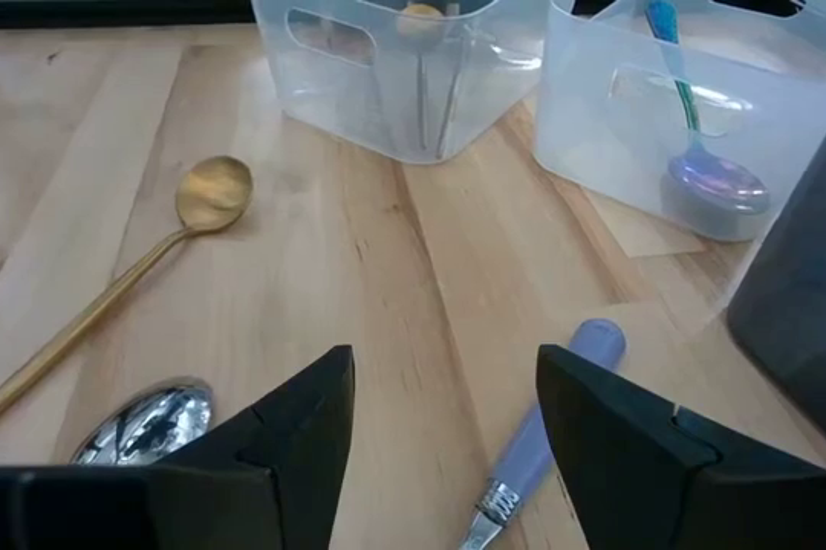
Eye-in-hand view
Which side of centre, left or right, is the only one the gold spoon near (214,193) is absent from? right
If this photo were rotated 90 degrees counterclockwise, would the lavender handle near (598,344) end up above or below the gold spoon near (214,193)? above
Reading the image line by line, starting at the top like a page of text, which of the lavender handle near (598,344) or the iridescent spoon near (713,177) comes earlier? the iridescent spoon
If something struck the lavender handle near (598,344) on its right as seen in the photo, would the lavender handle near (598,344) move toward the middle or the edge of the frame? the middle
